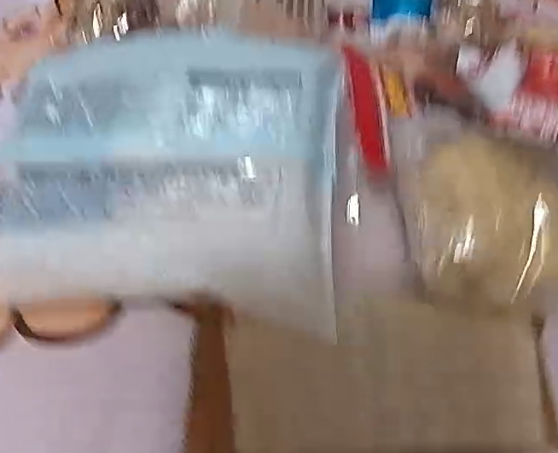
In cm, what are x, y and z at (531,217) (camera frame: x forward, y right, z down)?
(17.0, 8.7, -0.8)

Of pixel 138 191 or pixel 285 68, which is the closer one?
pixel 138 191

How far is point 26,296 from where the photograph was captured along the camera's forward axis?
16.0cm

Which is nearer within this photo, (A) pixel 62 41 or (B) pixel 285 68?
(B) pixel 285 68

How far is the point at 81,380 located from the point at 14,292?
38 millimetres

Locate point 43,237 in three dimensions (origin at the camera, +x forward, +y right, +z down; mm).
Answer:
(164, -78, 0)

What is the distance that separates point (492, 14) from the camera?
0.259 meters

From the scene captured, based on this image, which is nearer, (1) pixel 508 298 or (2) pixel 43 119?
(1) pixel 508 298

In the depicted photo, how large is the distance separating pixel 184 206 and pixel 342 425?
8.4 centimetres

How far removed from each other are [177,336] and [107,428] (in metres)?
0.040

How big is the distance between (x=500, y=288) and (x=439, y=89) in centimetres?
10.6

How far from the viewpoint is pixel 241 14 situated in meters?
0.225

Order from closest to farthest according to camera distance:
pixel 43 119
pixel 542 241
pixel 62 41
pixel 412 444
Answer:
pixel 412 444, pixel 542 241, pixel 43 119, pixel 62 41

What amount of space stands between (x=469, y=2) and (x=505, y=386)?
0.204 m

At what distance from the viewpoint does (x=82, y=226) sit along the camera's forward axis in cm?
16.4

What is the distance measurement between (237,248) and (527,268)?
0.097m

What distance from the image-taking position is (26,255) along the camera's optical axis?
161 millimetres

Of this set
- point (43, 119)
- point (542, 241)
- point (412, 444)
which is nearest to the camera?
point (412, 444)

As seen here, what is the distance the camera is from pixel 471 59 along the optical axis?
0.255 metres

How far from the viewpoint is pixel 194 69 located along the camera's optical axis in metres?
0.202

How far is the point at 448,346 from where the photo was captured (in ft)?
0.540

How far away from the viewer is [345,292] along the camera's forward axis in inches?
6.51

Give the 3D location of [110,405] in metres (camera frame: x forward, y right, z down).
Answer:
(0.160, -0.056, 0.057)
